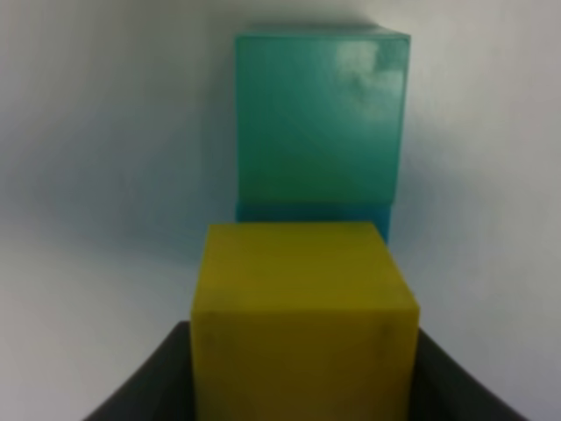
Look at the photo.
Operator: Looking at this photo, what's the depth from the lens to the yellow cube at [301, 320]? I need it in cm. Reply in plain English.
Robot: The z-distance from the camera to the yellow cube at [301, 320] is 10.0 centimetres.
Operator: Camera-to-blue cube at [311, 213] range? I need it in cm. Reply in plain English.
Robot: From the viewpoint of this photo, the blue cube at [311, 213] is 14.8 centimetres away.
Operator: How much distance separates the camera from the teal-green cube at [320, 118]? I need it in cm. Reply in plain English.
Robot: In camera coordinates, the teal-green cube at [320, 118] has a depth of 13.8 centimetres.
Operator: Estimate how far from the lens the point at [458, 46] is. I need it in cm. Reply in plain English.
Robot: The depth of the point at [458, 46] is 16.5 centimetres.
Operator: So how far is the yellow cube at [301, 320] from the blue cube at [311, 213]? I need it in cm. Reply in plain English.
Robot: The actual distance between the yellow cube at [301, 320] and the blue cube at [311, 213] is close to 5.2 centimetres.
